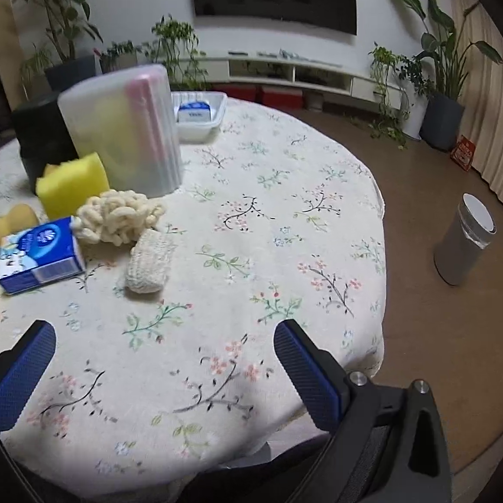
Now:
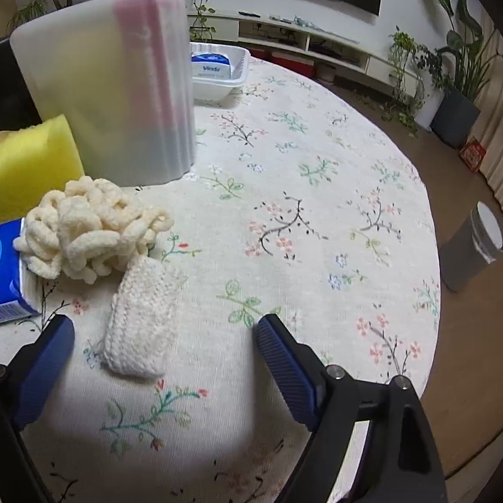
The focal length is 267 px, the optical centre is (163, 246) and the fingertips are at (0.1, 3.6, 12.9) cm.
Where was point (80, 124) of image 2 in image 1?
[106, 158]
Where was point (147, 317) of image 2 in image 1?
[152, 255]
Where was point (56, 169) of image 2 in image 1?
[92, 185]
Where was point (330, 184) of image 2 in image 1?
[281, 186]
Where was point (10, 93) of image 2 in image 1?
[53, 138]
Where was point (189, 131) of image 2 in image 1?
[176, 162]
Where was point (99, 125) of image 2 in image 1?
[118, 159]
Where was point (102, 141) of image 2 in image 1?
[120, 170]
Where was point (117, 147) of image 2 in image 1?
[130, 173]
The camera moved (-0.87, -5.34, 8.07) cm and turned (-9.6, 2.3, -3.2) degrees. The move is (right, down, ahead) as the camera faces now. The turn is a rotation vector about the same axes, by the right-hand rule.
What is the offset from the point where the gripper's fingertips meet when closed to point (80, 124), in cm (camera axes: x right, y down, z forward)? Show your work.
In image 1: (106, 158)
Lens distortion: too large to triangulate
Estimated depth ≈ 14.3 cm
Right of the camera ≈ -5.0 cm
Down from the camera ≈ -7.4 cm
Offset = (right, down, depth) − fingertips = (-5.0, -7.4, 14.3) − (0.1, 3.6, 12.9) = (-5.1, -11.0, 1.4) cm
Between the fingers? no
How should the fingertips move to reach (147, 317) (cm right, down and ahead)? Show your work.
In image 1: (152, 255)
Lens distortion: small
Without the rotation = (152, 255) rotated by (9.6, -2.3, 3.2) degrees = (142, 209)
Parallax in y = 209 − 317 = -108 px
Pixels from centre = 209 − 246 = -37 px
Depth = (focal length × move down − pixels from centre × move ahead) / parallax = (267 × (-5.34) − (-37) × 8.07) / (-108) = (-1425.78 − (-298.59)) / (-108) = -1127.19 / (-108) = 10.4 cm
Right of the camera = (x − centre x) × depth / focal length = (147 − 163) × 10.4 / 267 = -0.6 cm
Down from the camera = (y − centre y) × depth / focal length = (317 − 246) × 10.4 / 267 = 2.8 cm
Offset = (right, down, depth) − fingertips = (-0.6, 2.8, 10.4) − (0.1, 3.6, 12.9) = (-0.7, -0.8, -2.5) cm
Between the fingers? maybe
